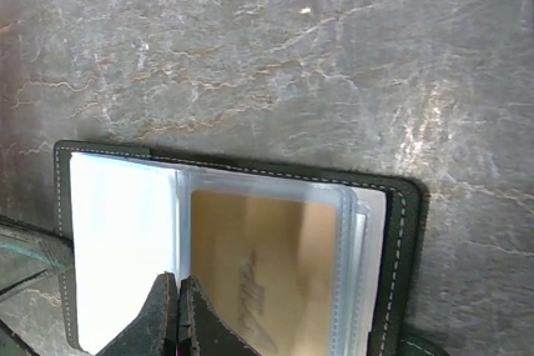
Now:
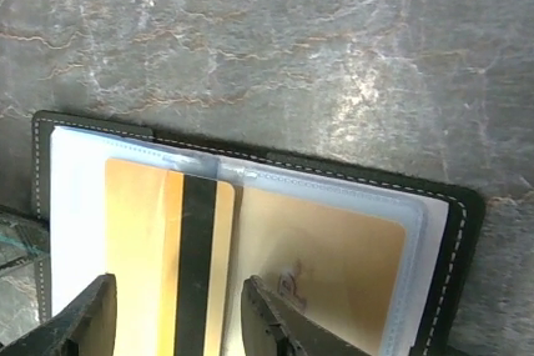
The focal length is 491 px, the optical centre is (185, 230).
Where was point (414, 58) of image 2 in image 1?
[350, 74]
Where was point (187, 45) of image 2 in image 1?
[175, 79]
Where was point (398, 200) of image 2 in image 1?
[345, 201]
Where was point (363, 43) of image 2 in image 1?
[309, 65]
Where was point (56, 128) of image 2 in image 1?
[73, 154]
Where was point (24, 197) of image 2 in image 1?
[55, 221]
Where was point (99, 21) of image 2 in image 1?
[108, 65]
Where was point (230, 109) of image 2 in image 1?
[210, 131]
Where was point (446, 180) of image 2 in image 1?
[385, 181]
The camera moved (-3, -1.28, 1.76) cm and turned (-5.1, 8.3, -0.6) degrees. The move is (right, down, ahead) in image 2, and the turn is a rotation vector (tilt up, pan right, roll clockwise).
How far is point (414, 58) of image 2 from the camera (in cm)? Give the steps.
In image 1: (350, 74)
Lens distortion: small
With the camera's turn undone = (350, 74) rotated by (5.1, -8.3, 0.6) degrees = (280, 33)
Shift in x = 280 - 414 = -134 px
Pixels from centre = 280 - 185 = 95 px
Depth = (focal length * move right - pixels from centre * move ahead) / shift = (491 * (-3) - 95 * 1.76) / (-134) = (-1473 - 167.2) / (-134) = -1640.2 / (-134) = 12.2 cm
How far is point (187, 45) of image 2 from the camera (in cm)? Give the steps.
In image 1: (175, 79)
Lens distortion: small
With the camera's turn undone = (175, 79) rotated by (5.1, -8.3, 0.6) degrees = (103, 27)
Shift in x = 103 - 187 = -84 px
Pixels from centre = 103 - 185 = -82 px
Depth = (focal length * move right - pixels from centre * move ahead) / shift = (491 * (-3) - (-82) * 1.76) / (-84) = (-1473 - (-144.32)) / (-84) = -1328.68 / (-84) = 15.8 cm
